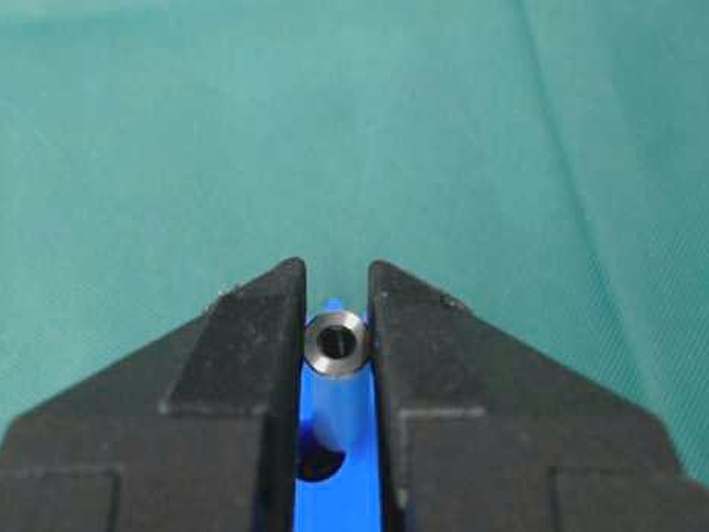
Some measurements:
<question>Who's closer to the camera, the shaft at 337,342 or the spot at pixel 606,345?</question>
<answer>The shaft at 337,342.</answer>
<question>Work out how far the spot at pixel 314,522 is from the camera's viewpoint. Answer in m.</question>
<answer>0.20 meters.</answer>
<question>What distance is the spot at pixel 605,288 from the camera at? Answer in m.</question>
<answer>0.27 meters.</answer>
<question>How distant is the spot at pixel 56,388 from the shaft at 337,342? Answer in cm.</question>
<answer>13 centimeters.</answer>
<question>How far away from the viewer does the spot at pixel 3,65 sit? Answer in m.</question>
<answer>0.30 meters.</answer>
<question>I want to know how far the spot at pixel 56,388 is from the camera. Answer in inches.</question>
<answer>10 inches.</answer>
